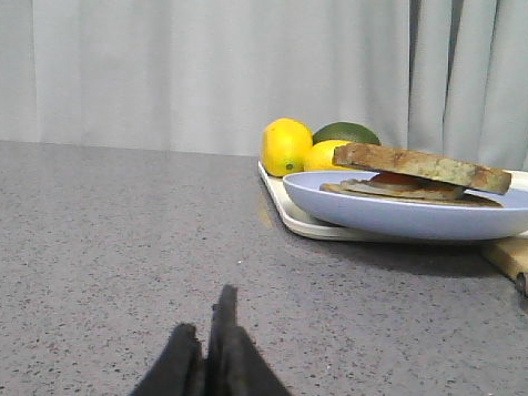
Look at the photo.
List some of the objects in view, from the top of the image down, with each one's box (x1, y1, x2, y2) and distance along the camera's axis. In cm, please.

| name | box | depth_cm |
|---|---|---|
| yellow lemon | [261, 118, 313, 177] | 62.8 |
| yellow lemon | [303, 140, 351, 171] | 60.0 |
| brown bread slice | [333, 143, 511, 194] | 43.3 |
| brown bread slice | [319, 183, 502, 207] | 46.4 |

